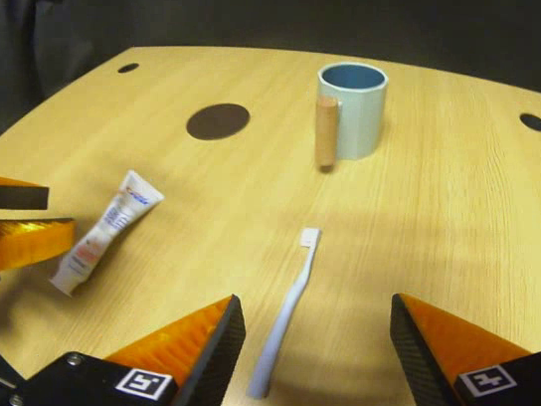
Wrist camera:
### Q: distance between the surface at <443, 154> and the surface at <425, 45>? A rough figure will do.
approx. 29 centimetres

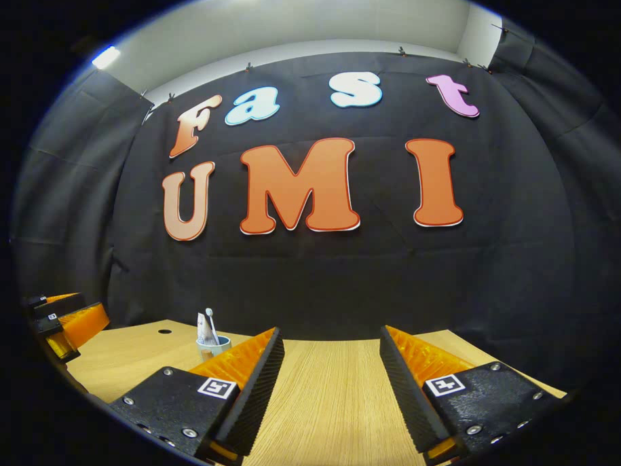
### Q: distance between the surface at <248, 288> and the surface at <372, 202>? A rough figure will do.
approx. 45 centimetres

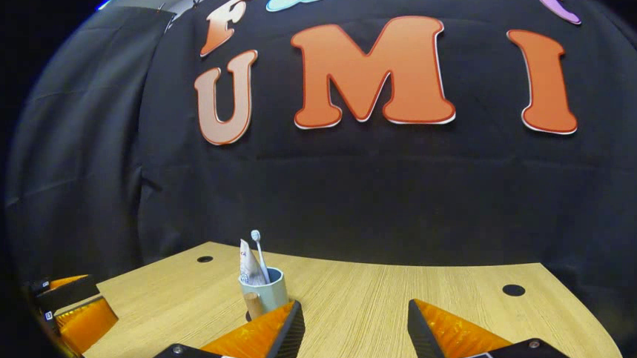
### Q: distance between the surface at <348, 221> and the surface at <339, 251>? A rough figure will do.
approx. 11 centimetres

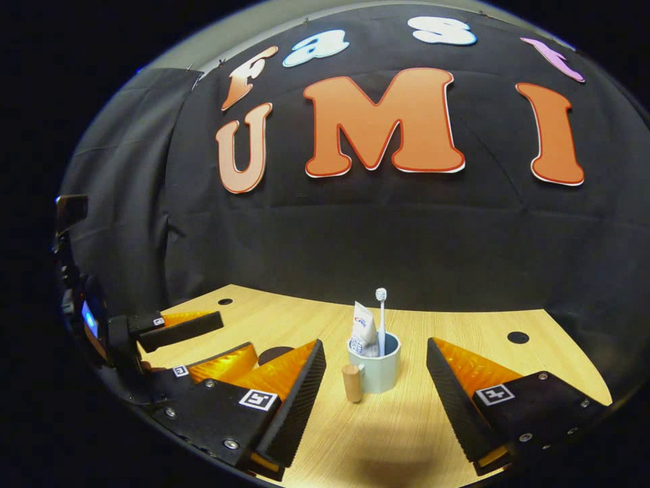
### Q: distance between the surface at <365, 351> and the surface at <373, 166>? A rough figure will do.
approx. 40 centimetres

